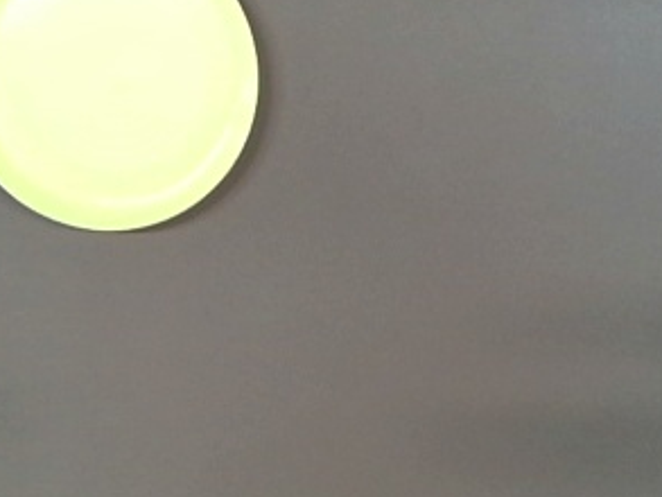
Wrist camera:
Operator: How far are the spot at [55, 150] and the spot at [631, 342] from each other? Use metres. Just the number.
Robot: 0.388
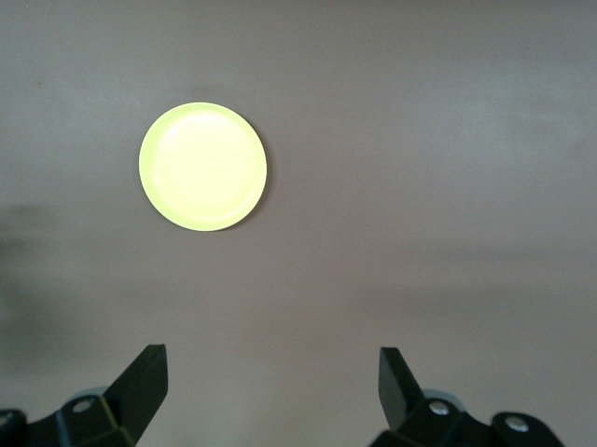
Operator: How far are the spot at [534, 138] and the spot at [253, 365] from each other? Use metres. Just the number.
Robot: 0.561
